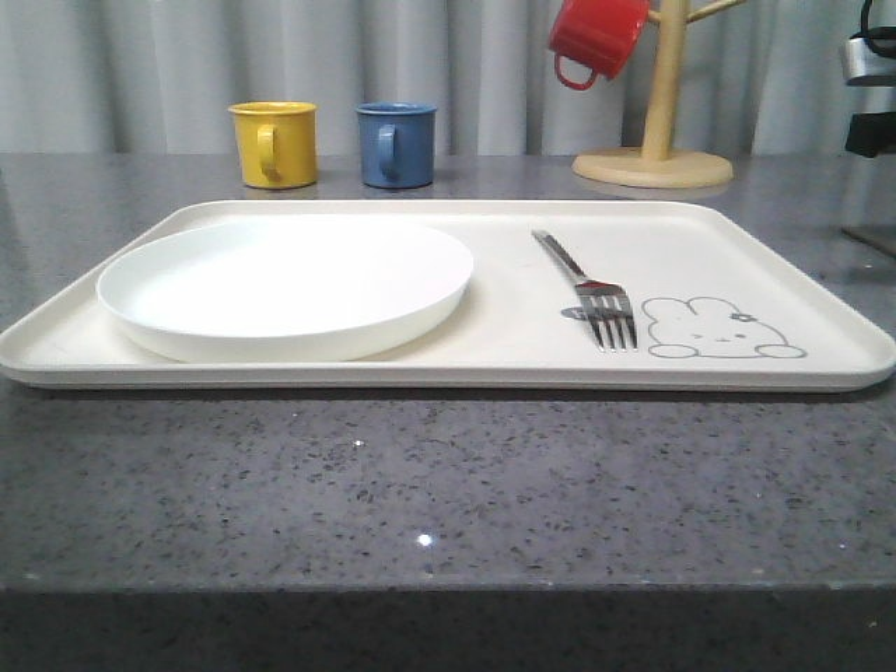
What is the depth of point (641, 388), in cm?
26.9
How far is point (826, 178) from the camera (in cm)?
85.2
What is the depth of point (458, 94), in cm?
80.9
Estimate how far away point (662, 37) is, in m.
0.629
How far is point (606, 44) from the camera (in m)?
0.610
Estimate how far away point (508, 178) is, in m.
0.782
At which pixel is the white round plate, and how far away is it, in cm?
(163, 291), 37.0 cm
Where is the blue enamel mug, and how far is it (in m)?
(396, 140), 0.594 m
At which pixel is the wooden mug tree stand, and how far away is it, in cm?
(655, 165), 66.5 cm
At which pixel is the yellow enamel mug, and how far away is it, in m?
(276, 139), 0.589 m
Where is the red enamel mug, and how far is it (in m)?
(599, 37), 0.609 m
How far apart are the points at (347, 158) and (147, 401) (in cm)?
55.3
